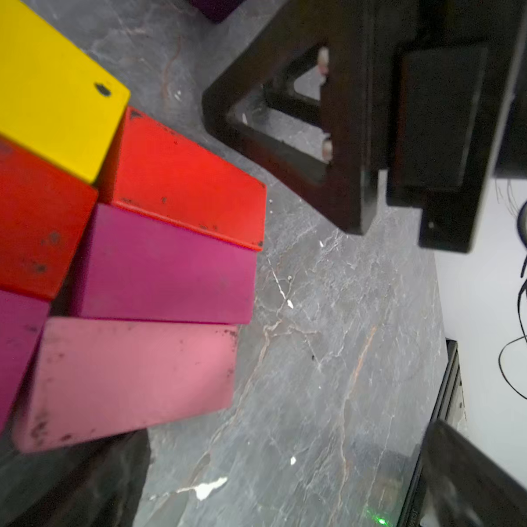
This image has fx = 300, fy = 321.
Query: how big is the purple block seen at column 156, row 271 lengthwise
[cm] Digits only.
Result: 6.0
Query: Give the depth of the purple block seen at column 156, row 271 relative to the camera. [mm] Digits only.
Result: 90
